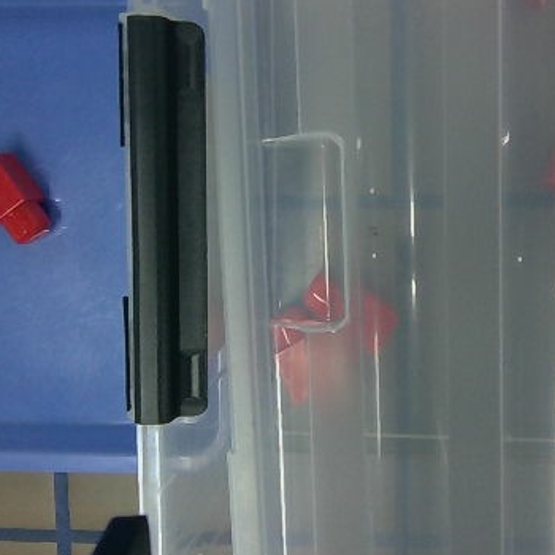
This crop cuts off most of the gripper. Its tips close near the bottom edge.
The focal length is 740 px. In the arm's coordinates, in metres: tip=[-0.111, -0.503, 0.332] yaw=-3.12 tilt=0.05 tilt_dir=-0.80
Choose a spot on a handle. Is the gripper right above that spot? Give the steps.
Handle: at (162, 72)
Spot straight below the gripper: (353, 313)
Offset right in the image ~ -0.079 m
Offset up in the image ~ 0.129 m
Image right, in the arm's axes = (cos(yaw), sin(yaw)) = (cos(-3.12), sin(-3.12)) = (-1.000, -0.022)
Image up, in the arm's axes = (-sin(yaw), cos(yaw)) = (0.022, -1.000)
Move = offset right * image right + offset up * image up = -0.079 * (-1.000, -0.022) + 0.129 * (0.022, -1.000) = (0.082, -0.127) m
New position = tip + move = (-0.111, -0.503) + (0.082, -0.127) = (-0.029, -0.630) m
Length of the move = sqrt(0.082**2 + (-0.127)**2) = 0.151 m
Lined up (within 0.02 m)? 0.151 >= 0.02, so no
